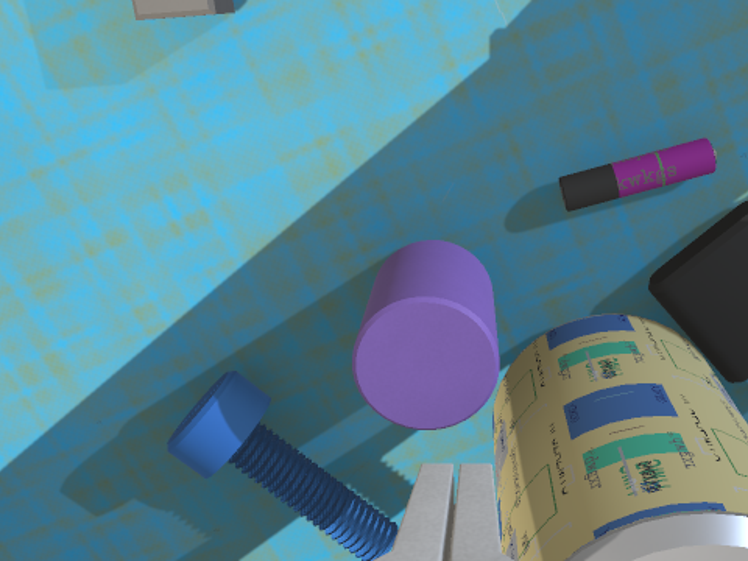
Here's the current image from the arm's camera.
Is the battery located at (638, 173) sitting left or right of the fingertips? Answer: It's right for the battery located at (638, 173).
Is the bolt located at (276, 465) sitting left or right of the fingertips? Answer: It's left for the bolt located at (276, 465).
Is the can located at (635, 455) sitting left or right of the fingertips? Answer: It's right for the can located at (635, 455).
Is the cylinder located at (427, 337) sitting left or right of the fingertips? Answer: It's left for the cylinder located at (427, 337).
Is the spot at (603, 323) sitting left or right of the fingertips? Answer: It's right for the spot at (603, 323).
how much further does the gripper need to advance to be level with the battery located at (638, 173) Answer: Looks like 10.2 centimetres.
